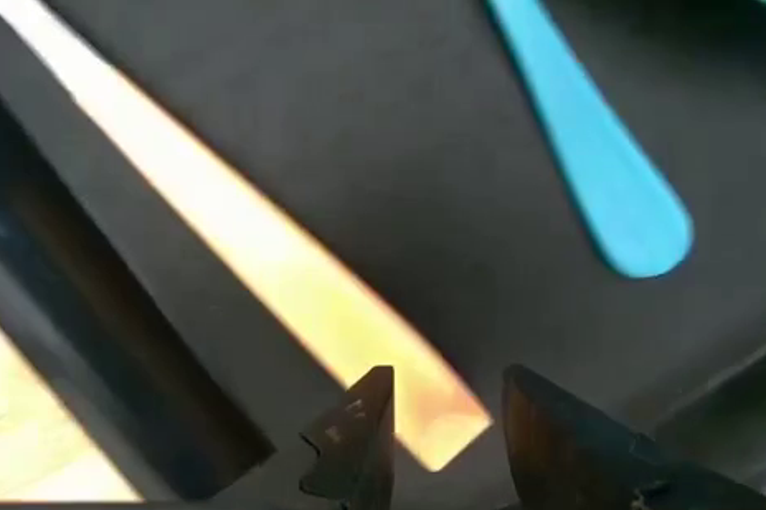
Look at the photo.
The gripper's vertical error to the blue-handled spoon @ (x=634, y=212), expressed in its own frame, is 31mm up.
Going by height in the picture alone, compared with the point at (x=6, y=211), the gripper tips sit lower.
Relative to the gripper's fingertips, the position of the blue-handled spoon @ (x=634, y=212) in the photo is higher.
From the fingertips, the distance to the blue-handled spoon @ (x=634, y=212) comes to 67mm.
